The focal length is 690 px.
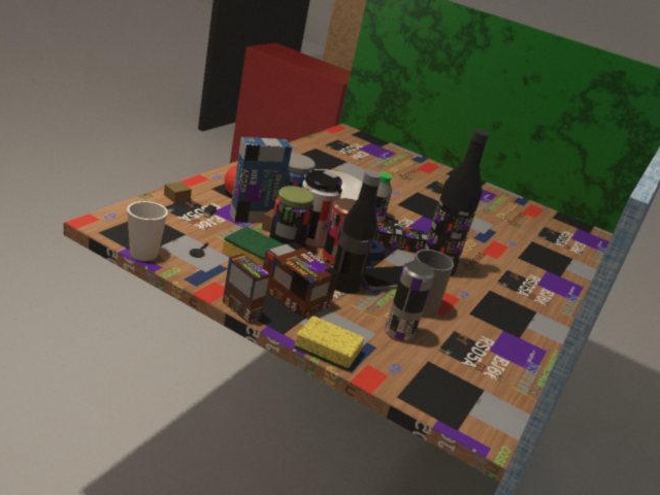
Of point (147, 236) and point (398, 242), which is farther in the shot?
point (398, 242)

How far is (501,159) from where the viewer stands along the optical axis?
1877mm

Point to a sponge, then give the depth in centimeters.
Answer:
(329, 342), 107.6 centimeters

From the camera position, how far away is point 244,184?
137.8 cm

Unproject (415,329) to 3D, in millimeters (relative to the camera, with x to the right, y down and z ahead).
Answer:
(145, 140, 1166)

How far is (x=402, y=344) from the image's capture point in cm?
116.4

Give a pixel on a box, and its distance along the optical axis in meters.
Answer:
[259,177], 1.382 meters

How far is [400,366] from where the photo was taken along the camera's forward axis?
1111mm

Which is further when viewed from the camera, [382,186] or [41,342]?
[41,342]

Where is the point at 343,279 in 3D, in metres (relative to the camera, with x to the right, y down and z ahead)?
(0.025, 0.059, 1.255)

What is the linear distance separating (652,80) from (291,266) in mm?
1045

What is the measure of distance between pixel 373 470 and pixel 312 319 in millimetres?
982

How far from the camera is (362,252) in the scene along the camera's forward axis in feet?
4.026

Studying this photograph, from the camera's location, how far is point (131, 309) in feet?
7.752

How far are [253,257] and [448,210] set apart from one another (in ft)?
1.268

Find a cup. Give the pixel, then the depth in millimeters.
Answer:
(145,229), 1189 millimeters

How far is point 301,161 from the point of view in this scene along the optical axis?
1474 millimetres

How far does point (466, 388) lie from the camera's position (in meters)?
1.096

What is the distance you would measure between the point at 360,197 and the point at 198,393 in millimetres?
1118

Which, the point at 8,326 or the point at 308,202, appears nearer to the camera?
the point at 308,202
